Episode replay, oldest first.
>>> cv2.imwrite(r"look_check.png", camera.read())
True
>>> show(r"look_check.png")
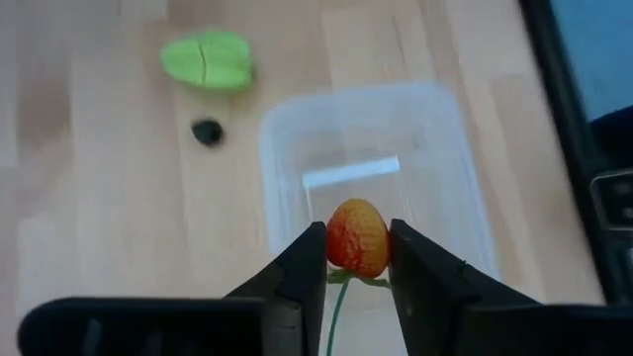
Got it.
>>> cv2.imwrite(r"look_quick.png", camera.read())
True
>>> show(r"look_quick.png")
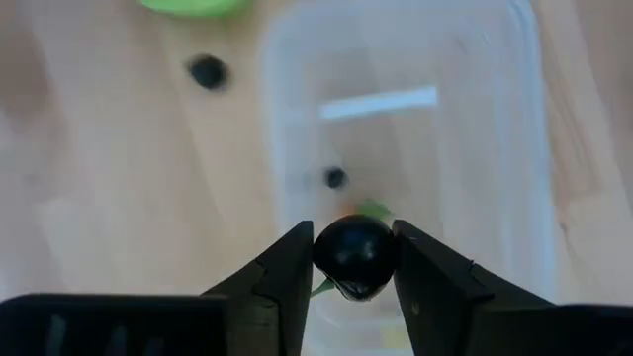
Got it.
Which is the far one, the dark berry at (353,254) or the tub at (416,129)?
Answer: The tub.
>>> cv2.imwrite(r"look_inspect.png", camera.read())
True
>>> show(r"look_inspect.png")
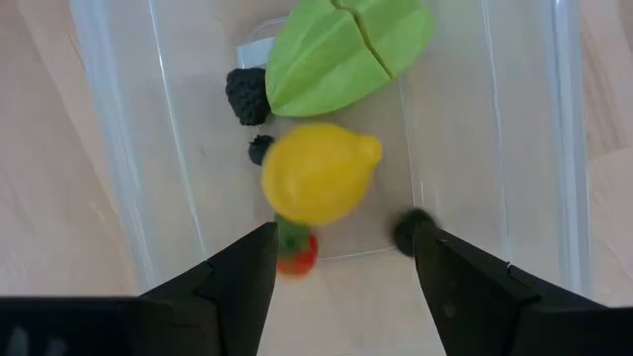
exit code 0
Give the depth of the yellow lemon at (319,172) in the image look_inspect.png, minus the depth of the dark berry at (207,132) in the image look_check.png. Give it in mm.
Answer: -129 mm.
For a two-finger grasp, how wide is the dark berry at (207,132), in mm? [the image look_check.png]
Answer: Approx. 23 mm.
